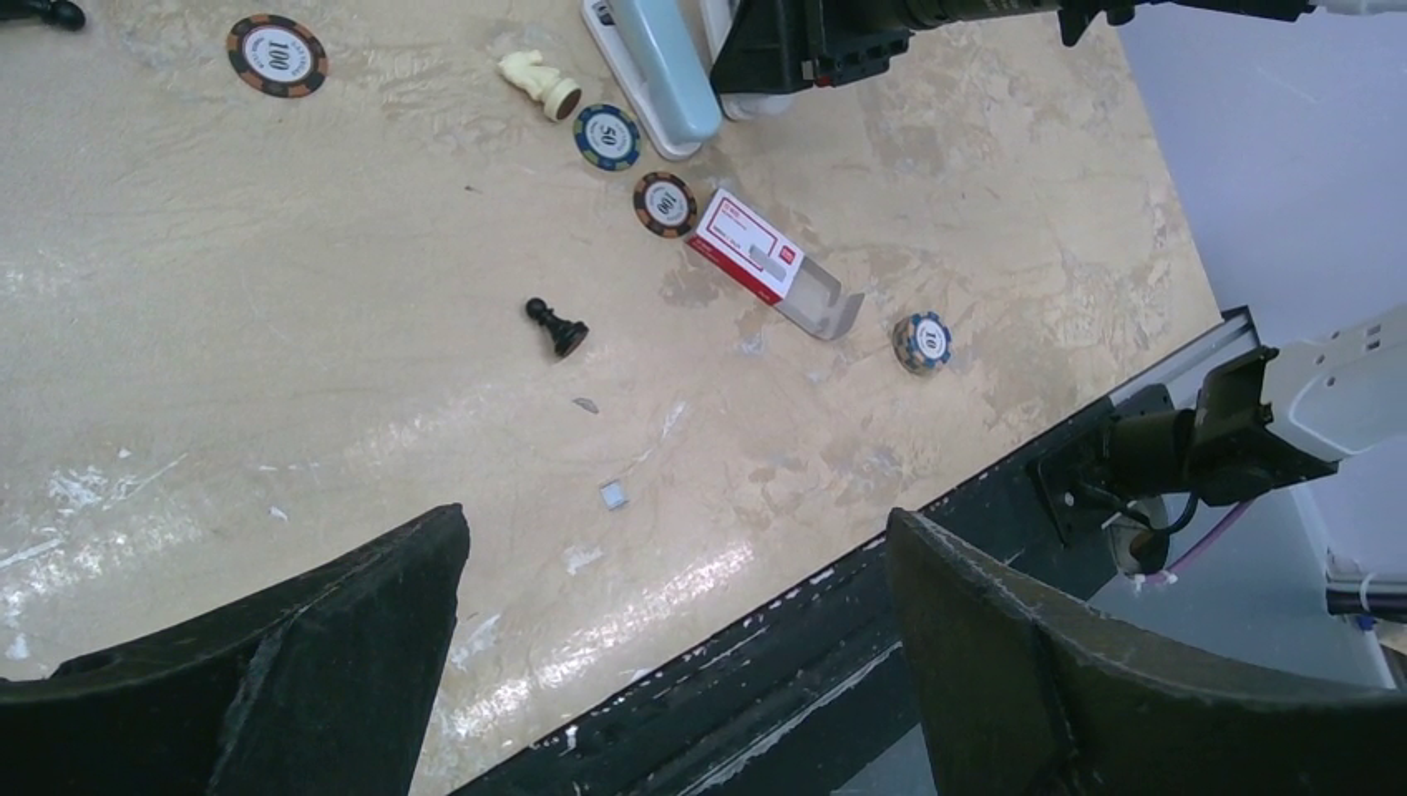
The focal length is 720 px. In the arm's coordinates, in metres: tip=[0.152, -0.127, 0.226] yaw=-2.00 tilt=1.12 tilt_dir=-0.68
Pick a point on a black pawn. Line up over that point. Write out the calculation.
Black pawn: pixel (569, 330)
Spot straight below the gripper: (478, 542)
Gap right in the picture ≈ 0.034 m
Gap up in the picture ≈ 0.104 m
Picture right, in the arm's axes = (cos(yaw), sin(yaw)) = (cos(-2.00), sin(-2.00)) = (-0.416, -0.909)
Picture up, in the arm's axes = (-sin(yaw), cos(yaw)) = (0.909, -0.416)
Move = gap right × picture right + gap up × picture up = 0.034 × (-0.416, -0.909) + 0.104 × (0.909, -0.416) = (0.080, -0.074) m
Target = tip + move = (0.152, -0.127) + (0.080, -0.074) = (0.232, -0.201) m
Length of the move = √(0.080² + (-0.074)²) = 0.109 m
Lined up to begin with (within 0.02 m)? 0.109 ≥ 0.02, so no
